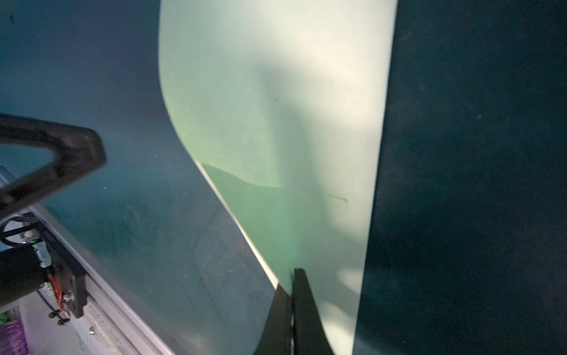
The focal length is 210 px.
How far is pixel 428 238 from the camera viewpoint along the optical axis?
0.07 metres

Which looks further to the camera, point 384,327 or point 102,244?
point 102,244

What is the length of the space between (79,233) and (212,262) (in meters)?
0.23

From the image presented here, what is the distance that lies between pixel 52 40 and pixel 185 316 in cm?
27.6

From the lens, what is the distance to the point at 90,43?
6.55 inches

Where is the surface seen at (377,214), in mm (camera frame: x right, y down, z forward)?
(38, 14, 83)

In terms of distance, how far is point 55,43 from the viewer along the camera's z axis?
0.20m

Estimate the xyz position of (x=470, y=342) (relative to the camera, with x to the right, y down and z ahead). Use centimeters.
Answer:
(6.7, 5.5, 7.6)

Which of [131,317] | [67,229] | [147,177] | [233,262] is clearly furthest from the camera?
[67,229]

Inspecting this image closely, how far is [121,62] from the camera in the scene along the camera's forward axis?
0.487 feet

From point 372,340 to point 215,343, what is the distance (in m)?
0.12

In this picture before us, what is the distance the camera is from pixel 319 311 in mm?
105

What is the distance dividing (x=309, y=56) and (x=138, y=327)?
10.75 inches

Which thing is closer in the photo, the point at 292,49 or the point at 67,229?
the point at 292,49

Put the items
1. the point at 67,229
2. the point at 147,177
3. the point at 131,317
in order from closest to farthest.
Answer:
the point at 147,177
the point at 131,317
the point at 67,229

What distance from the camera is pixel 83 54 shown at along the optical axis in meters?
0.17

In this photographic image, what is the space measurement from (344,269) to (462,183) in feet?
0.18

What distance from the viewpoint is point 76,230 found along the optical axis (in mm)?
261

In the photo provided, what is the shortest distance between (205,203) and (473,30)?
0.14 m

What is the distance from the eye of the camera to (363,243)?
0.09m

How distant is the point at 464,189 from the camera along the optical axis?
0.221 feet

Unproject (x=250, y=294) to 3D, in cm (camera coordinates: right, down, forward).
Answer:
(-2.0, 6.5, 12.8)

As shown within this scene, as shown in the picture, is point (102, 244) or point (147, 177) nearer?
point (147, 177)
